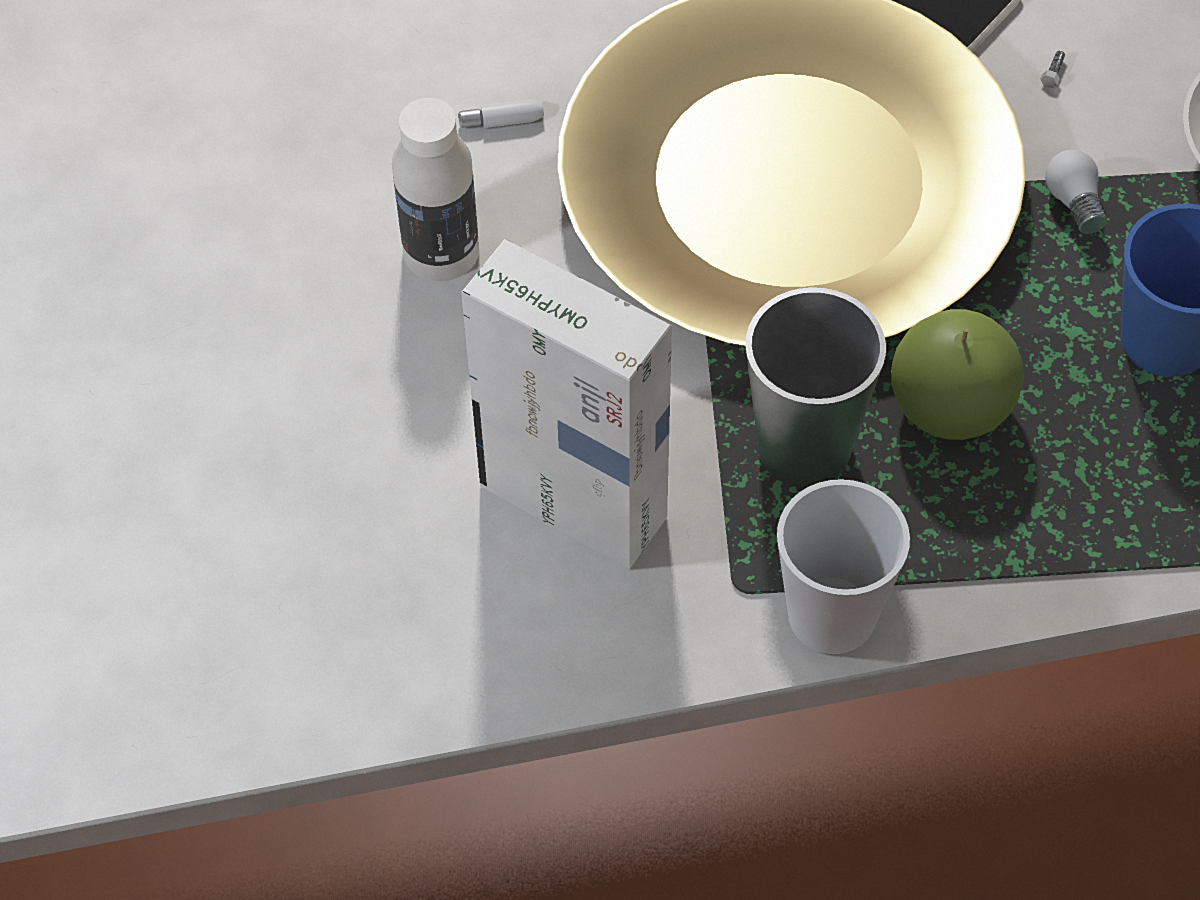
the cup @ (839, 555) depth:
1.33 m
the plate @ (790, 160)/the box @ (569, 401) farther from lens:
the plate
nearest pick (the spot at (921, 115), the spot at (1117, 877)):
the spot at (921, 115)
